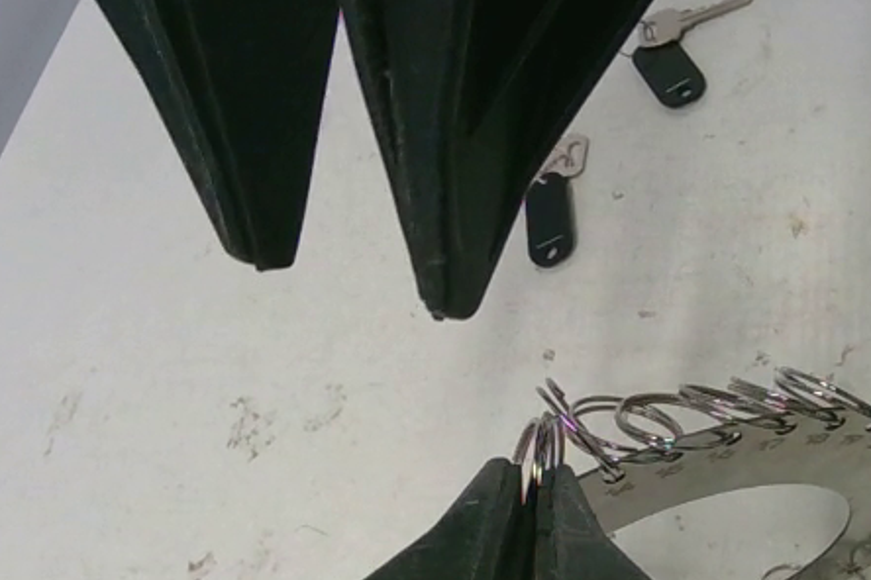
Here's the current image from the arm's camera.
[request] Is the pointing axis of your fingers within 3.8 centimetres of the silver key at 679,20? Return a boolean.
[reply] False
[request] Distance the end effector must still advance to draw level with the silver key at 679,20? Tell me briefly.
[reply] About 29.4 centimetres along the axis.
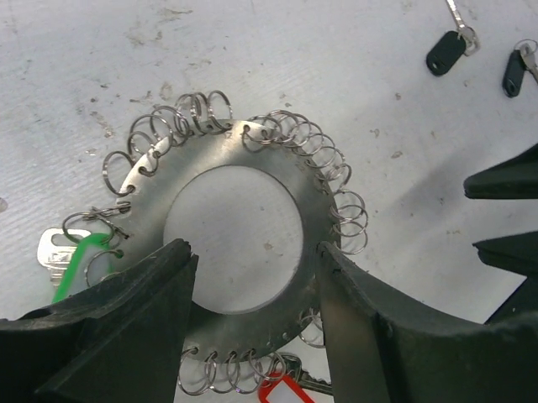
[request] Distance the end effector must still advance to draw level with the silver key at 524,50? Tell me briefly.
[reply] About 24.3 centimetres along the axis.
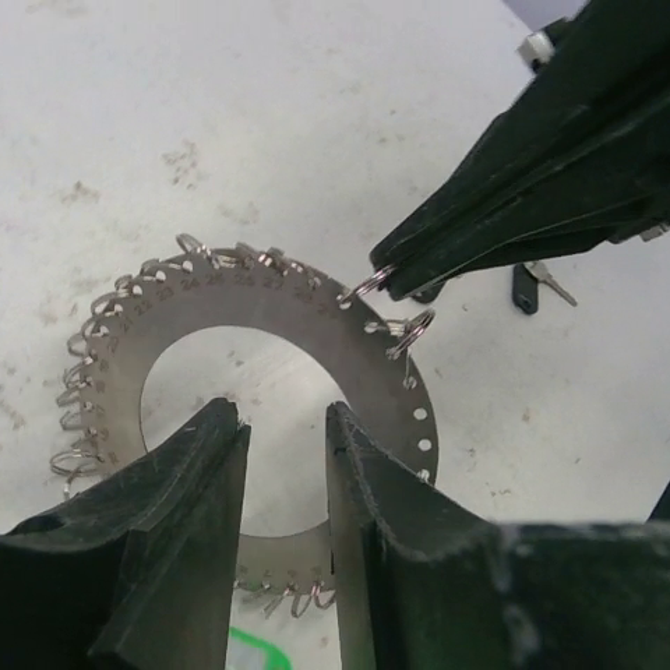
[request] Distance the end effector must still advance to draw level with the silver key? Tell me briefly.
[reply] About 24.5 centimetres along the axis.
